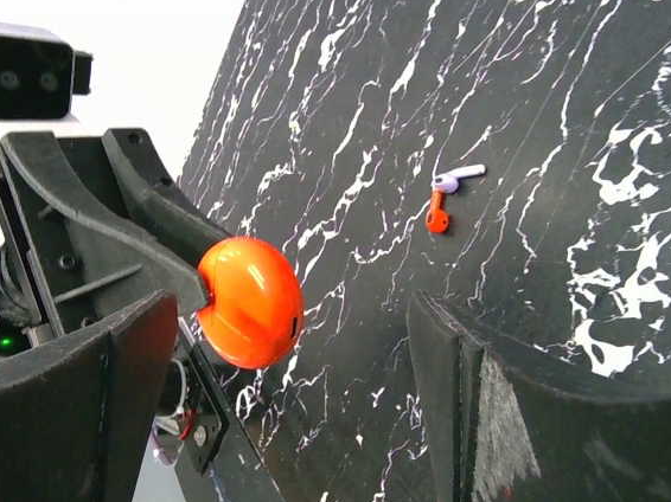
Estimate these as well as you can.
If the pale lilac earbud near (447, 181) were moved slightly rightward in the frame, would it get farther from the round red pod in the image?
yes
If you extend the line from the round red pod through the pale lilac earbud near (447, 181) beyond the pale lilac earbud near (447, 181), does it keep heading right or left horizontally?
right
If the pale lilac earbud near (447, 181) were put where the round red pod is and the round red pod where the pale lilac earbud near (447, 181) is, would the round red pod be moving toward the camera?
no
If the gripper ignored the item closer to the image's top edge, which of the pale lilac earbud near (447, 181) or the round red pod would it pick?
the round red pod
A robot must reject the incorrect claim about distance to the camera. Which does it reject: the pale lilac earbud near (447, 181) is nearer or the round red pod is nearer?
the pale lilac earbud is nearer
